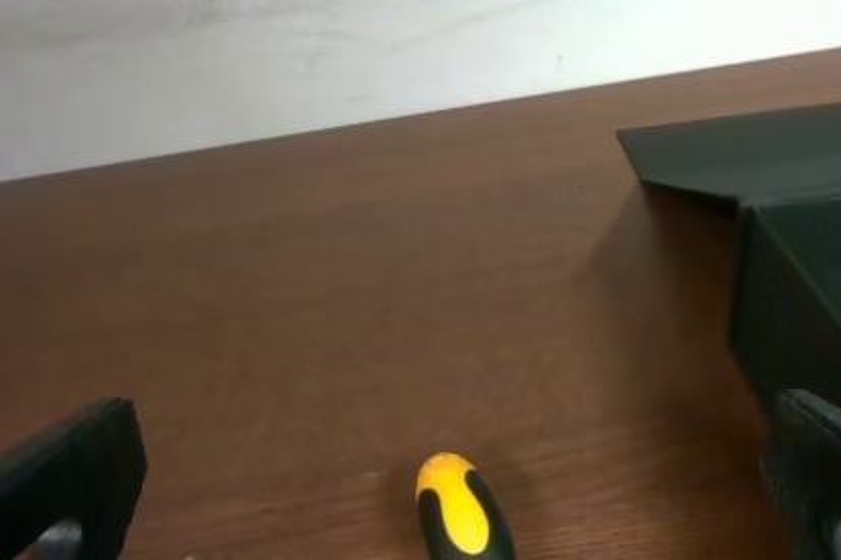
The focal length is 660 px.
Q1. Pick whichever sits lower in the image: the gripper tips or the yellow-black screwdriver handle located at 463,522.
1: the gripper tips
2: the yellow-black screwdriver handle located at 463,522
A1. 2

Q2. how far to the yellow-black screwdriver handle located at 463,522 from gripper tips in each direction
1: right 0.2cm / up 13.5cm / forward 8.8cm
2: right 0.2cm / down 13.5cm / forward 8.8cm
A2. 2

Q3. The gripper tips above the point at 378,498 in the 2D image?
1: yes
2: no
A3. 1

